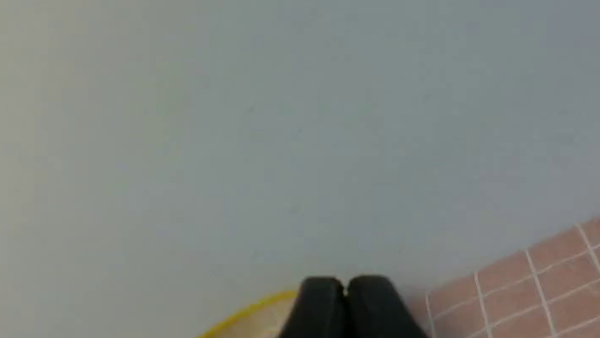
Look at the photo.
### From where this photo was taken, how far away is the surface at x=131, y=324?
Roughly 775 millimetres

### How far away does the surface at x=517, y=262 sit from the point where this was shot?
Roughly 655 millimetres

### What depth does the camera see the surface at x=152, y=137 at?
Roughly 676 millimetres

